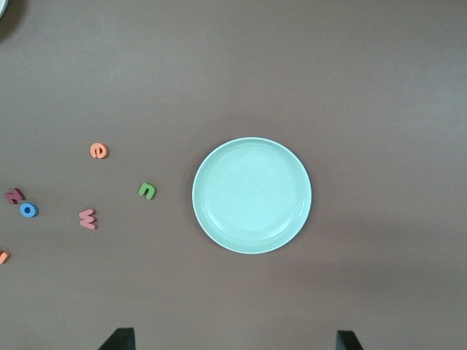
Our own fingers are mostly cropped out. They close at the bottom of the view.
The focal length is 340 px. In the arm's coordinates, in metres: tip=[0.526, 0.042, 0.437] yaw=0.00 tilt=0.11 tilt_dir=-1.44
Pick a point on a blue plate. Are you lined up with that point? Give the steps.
Blue plate: pixel (252, 192)
Spot straight below the gripper: (248, 192)
Gap right in the picture: about 0.007 m
Gap up in the picture: about 0.000 m
Picture right, in the arm's axes = (cos(yaw), sin(yaw)) = (cos(0.00), sin(0.00)) = (1.000, 0.000)
Picture up, in the arm's axes = (-sin(yaw), cos(yaw)) = (0.000, 1.000)
Move = gap right * picture right + gap up * picture up = 0.007 * (1.000, 0.000) + 0.000 * (0.000, 1.000) = (0.007, 0.000) m
New position = tip + move = (0.526, 0.042) + (0.007, 0.000) = (0.533, 0.042) m
Distance to move = sqrt(0.007^2 + 0.000^2) = 0.007 m
Lined up (within 0.02 m)? 0.007 < 0.02, so yes
